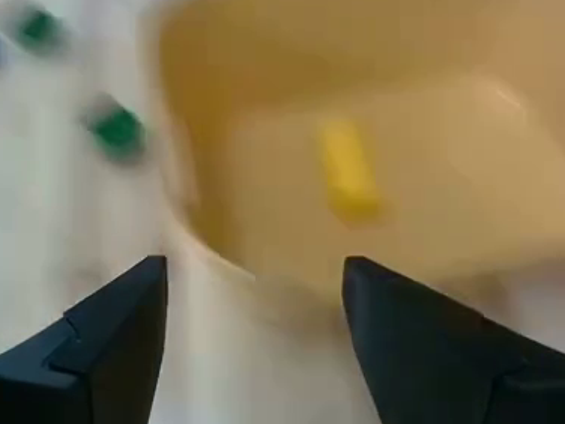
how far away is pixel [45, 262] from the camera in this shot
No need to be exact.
roughly 29 cm
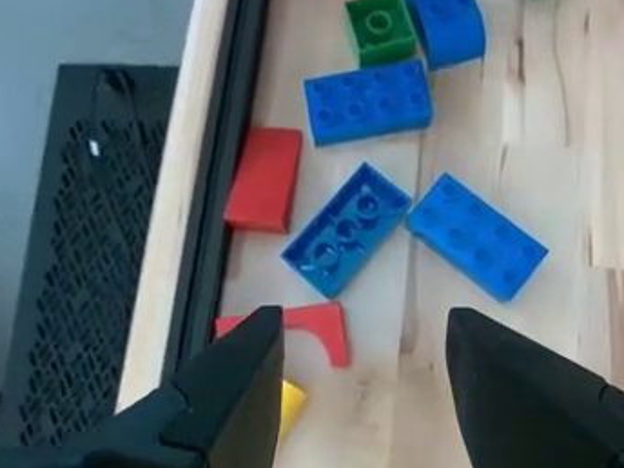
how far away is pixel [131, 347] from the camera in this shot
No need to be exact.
roughly 31 cm
